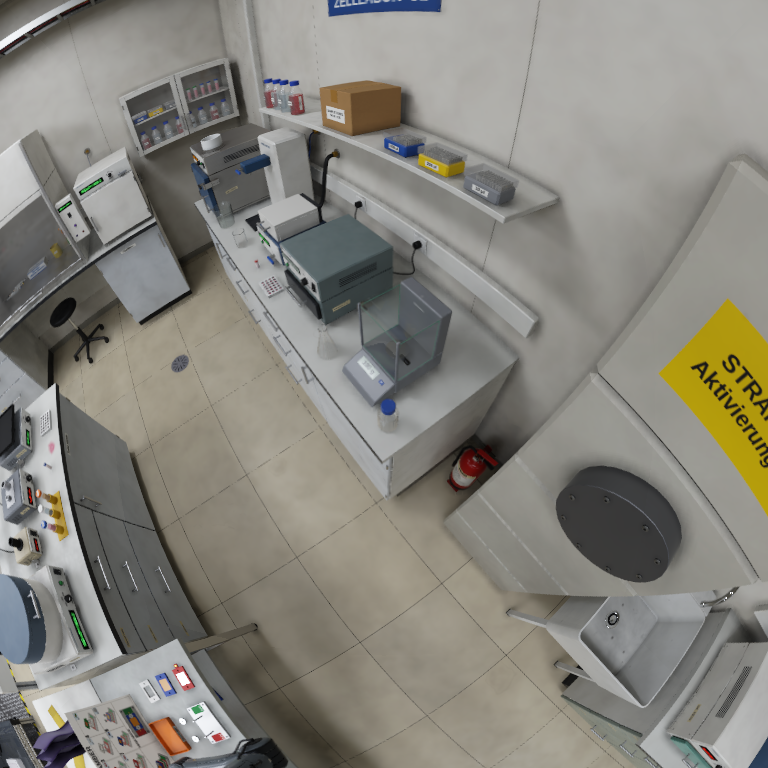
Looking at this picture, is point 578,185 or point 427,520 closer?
point 578,185

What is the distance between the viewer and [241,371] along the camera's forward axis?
239.8cm

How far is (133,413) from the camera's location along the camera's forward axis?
2.205 metres

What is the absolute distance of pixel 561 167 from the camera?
0.741 m

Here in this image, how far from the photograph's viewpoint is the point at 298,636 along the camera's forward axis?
4.975 feet

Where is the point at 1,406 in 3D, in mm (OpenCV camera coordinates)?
(-3606, 212, 1801)

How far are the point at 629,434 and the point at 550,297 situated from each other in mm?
716

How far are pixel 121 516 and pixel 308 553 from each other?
109.1 centimetres

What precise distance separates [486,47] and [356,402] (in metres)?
1.279

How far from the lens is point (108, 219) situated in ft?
5.873

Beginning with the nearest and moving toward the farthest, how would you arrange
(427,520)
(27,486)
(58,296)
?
(27,486)
(427,520)
(58,296)

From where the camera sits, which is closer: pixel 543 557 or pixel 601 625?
pixel 543 557

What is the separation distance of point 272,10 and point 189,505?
3104 millimetres

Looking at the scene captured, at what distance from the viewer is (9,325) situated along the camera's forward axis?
5.114ft

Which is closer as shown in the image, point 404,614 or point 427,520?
point 404,614

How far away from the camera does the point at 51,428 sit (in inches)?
45.54

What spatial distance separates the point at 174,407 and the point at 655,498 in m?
2.705

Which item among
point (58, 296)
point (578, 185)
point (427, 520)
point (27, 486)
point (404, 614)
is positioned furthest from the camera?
point (58, 296)

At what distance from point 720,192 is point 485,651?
2122 mm

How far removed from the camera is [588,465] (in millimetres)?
604

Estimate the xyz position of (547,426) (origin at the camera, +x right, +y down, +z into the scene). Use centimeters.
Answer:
(34.4, 8.9, 66.9)

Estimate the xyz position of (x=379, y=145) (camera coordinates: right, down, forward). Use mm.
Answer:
(-15, -784, 951)

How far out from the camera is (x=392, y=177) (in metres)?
1.366
